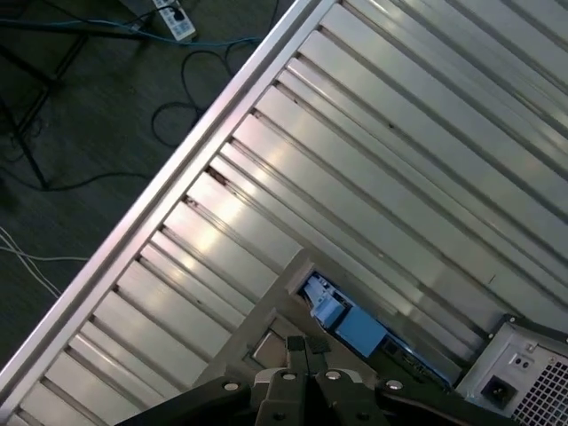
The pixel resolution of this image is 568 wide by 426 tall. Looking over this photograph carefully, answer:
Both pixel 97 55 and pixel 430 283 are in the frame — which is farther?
pixel 97 55

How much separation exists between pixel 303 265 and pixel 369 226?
8.6 cm

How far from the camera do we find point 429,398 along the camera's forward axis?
4.12 inches

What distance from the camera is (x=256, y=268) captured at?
37.8cm

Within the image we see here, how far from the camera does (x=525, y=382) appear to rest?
322mm

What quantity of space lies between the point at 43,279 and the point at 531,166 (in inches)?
53.57

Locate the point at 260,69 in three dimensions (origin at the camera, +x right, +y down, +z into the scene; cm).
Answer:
(-2.4, -16.2, 38.7)

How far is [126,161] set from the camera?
1.198 m

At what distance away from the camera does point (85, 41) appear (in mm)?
1179

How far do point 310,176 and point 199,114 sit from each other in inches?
37.00

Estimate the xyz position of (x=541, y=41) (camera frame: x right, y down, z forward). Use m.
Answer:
(0.298, -0.202, 0.399)

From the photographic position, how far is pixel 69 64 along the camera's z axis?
1.191 meters

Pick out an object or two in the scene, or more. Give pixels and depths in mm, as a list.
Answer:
- disk [363,333]: 219 mm

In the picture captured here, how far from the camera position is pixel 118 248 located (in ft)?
1.231

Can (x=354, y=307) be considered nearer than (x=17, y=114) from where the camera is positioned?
Yes

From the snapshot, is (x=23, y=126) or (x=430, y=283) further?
(x=23, y=126)

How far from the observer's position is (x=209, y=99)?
121.8cm

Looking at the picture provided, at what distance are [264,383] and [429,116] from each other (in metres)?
0.366
